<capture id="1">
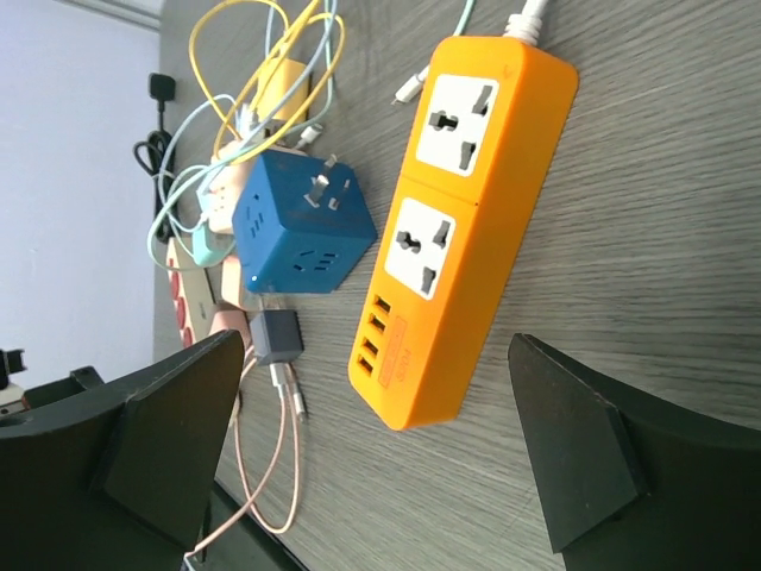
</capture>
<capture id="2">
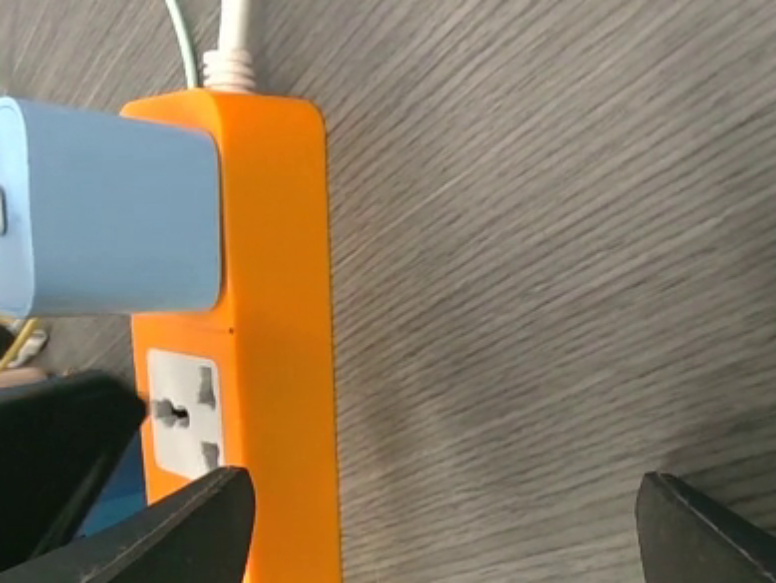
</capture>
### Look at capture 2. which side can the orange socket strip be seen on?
left

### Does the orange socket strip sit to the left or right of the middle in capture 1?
right

